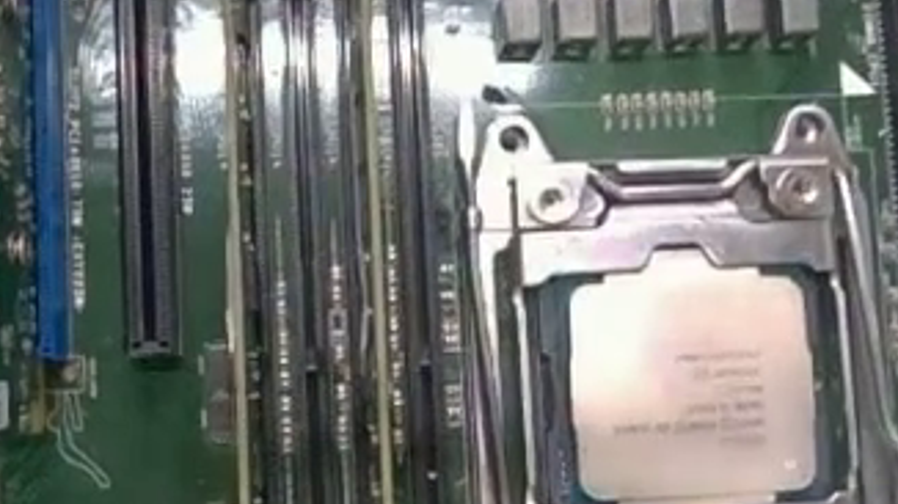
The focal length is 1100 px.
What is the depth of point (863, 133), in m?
0.21
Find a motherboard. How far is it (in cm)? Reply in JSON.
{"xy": [194, 161], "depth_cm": 20.3}
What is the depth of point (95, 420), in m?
0.20
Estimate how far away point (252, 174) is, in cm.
20.1
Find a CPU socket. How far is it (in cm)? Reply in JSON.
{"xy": [690, 455], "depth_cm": 19.3}
